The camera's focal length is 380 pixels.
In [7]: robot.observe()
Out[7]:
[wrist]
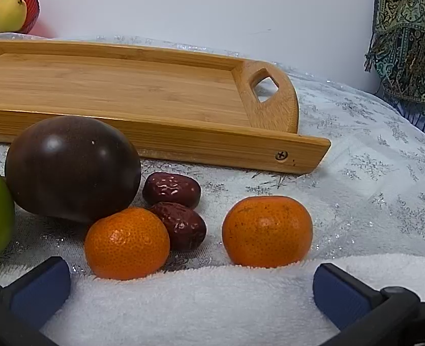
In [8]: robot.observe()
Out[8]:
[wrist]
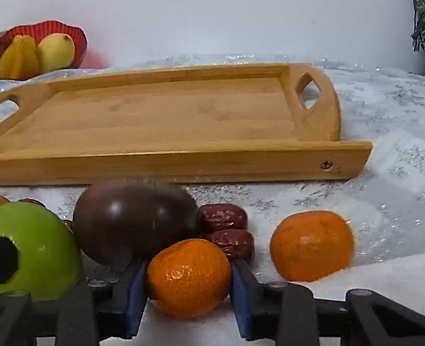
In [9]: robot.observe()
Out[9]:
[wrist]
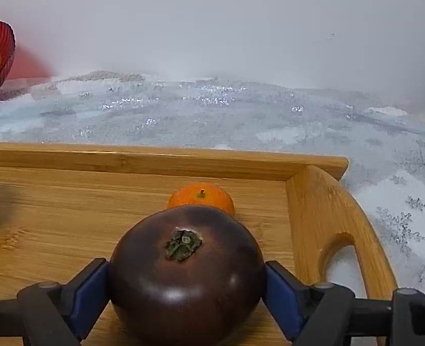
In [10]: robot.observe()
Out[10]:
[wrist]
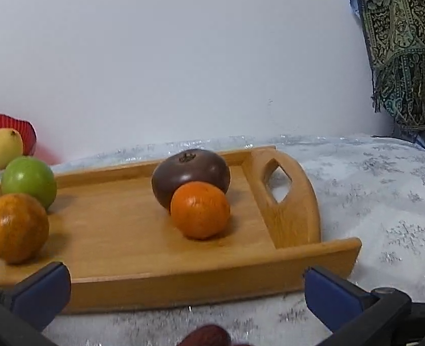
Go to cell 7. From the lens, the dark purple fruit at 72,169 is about 14.6 centimetres away.
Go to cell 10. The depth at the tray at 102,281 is 19.8 centimetres.
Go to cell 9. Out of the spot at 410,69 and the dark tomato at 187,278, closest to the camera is the dark tomato at 187,278.
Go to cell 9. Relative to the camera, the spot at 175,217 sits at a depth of 14.1 centimetres.
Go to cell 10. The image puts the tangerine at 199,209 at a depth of 26.0 centimetres.
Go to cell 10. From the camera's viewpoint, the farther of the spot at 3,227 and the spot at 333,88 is the spot at 333,88.
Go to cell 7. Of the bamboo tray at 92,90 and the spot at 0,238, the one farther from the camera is the bamboo tray at 92,90.
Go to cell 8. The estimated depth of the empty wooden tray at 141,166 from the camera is 25.5 centimetres.
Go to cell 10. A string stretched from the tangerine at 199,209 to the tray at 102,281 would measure 8.8 centimetres.
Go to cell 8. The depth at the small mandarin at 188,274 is 12.6 centimetres.
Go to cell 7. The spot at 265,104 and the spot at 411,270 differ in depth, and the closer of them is the spot at 411,270.
